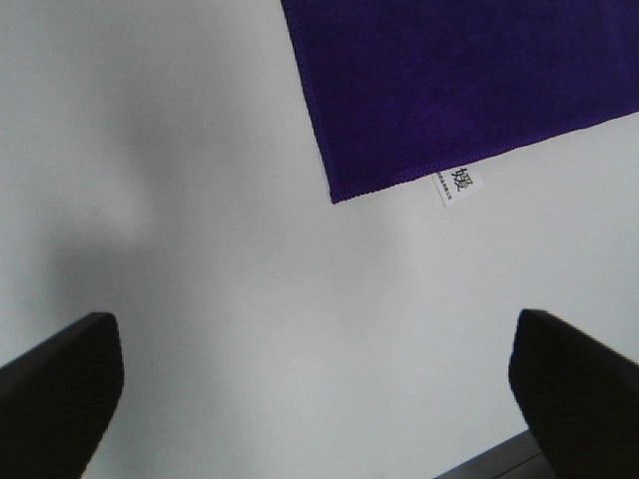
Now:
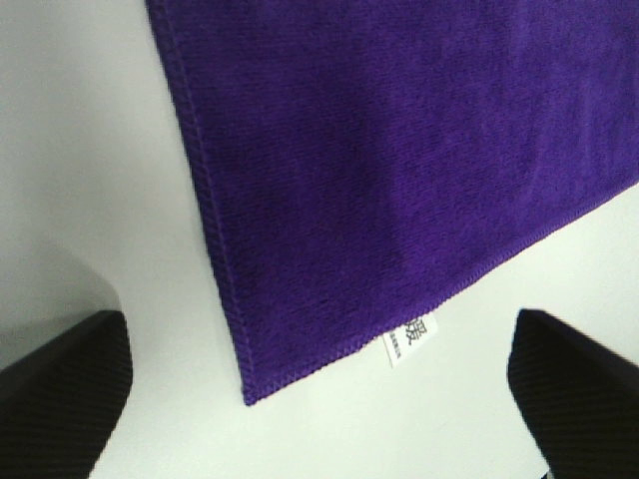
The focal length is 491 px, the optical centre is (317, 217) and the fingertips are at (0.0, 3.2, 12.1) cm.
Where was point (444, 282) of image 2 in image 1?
[482, 144]
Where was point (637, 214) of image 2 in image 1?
out of view
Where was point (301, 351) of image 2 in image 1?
[369, 173]
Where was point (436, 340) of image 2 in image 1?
[481, 192]
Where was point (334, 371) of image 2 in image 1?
[397, 196]
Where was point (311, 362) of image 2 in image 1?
[376, 182]
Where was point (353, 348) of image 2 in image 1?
[408, 178]
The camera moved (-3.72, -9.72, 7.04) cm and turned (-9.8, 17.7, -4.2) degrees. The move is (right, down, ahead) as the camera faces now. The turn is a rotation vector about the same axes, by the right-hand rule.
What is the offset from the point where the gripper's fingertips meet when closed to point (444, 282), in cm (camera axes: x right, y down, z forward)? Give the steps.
In image 1: (482, 144)
Lens distortion: small
Without the rotation = (482, 144) rotated by (9.8, -17.7, 4.2) degrees = (335, 68)
Shift in y = 68 - 282 = -214 px
Pixels from centre = 68 - 217 = -149 px
Depth = (focal length * move down - pixels from centre * move ahead) / shift = (491 * (-9.72) - (-149) * 7.04) / (-214) = (-4772.52 - (-1048.96)) / (-214) = -3723.56 / (-214) = 17.4 cm
Right of the camera = (x - centre x) * depth / focal length = (444 - 317) * 17.4 / 491 = 4.5 cm
Down from the camera = (y - centre y) * depth / focal length = (282 - 217) * 17.4 / 491 = 2.3 cm
From the fingertips = (right, down, depth) - fingertips = (4.5, 2.3, 17.4) - (0.0, 3.2, 12.1) = (4.5, -0.9, 5.3) cm
Between the fingers? no
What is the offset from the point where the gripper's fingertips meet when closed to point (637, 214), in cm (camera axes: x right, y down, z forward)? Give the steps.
In image 1: out of view, so can't triangulate
Depth by eye ≈ 26.3 cm
Right of the camera ≈ 16.9 cm
Down from the camera ≈ -0.2 cm
From the fingertips = (right, down, depth) - fingertips = (16.9, -0.2, 26.3) - (0.0, 3.2, 12.1) = (16.9, -3.4, 14.2) cm
Between the fingers? no
